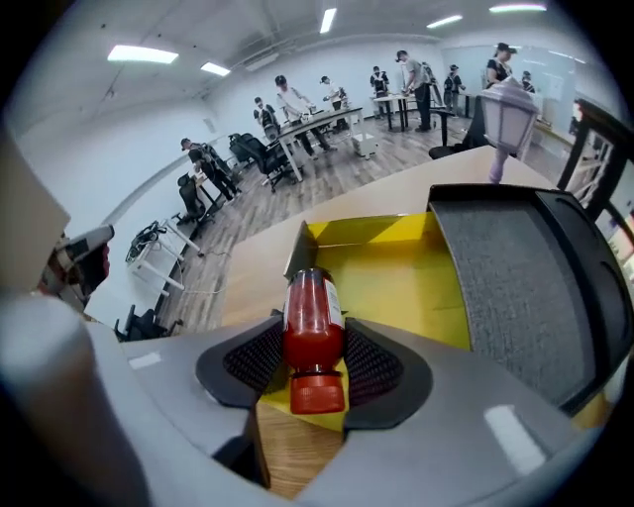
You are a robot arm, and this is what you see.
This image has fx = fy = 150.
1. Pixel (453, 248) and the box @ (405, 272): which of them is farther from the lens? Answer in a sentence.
My answer is the box @ (405, 272).
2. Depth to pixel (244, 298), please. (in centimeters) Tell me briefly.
Around 22.3 cm.
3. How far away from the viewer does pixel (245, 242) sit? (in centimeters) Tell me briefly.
Looks like 31.9 cm.
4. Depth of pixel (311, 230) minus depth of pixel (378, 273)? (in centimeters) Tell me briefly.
4.0 cm.
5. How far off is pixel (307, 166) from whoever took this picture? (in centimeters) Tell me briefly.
About 270.3 cm from the camera.
